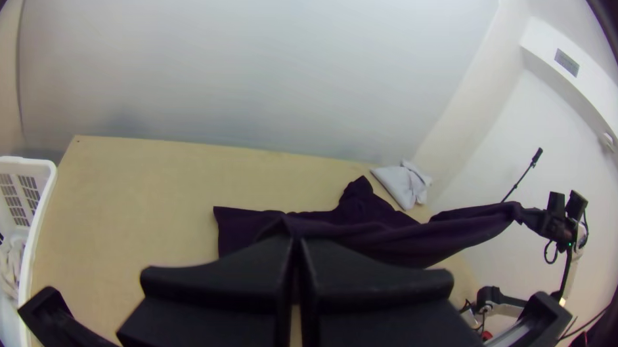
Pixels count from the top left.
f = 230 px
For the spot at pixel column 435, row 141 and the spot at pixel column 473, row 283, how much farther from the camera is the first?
63.9 centimetres
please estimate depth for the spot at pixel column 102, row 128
47.3 centimetres
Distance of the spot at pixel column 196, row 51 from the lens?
49.1 centimetres
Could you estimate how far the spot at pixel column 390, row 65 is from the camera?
76.1 centimetres
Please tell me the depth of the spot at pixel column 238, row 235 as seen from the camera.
37.6 centimetres
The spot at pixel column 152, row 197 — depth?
36.3 centimetres
